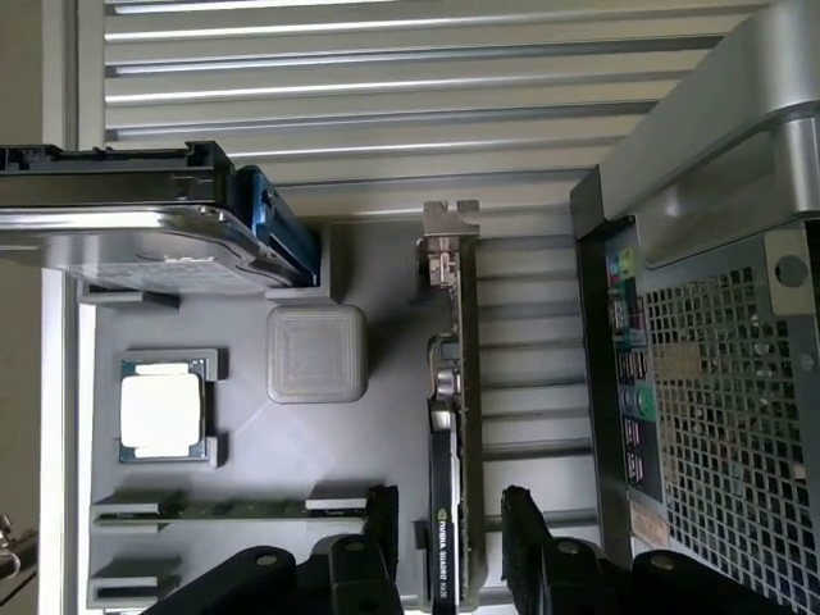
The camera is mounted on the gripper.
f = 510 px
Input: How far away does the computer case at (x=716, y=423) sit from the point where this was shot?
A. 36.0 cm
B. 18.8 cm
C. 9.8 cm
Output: B
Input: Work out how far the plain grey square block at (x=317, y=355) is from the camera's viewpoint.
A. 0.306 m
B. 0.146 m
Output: B
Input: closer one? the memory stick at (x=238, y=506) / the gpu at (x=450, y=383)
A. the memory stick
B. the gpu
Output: B
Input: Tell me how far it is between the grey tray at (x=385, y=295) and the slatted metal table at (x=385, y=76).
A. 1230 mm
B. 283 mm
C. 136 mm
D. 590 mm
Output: C
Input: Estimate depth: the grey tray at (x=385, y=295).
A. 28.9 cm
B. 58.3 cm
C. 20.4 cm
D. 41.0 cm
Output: A
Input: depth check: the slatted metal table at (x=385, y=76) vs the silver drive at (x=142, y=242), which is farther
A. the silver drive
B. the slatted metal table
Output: B
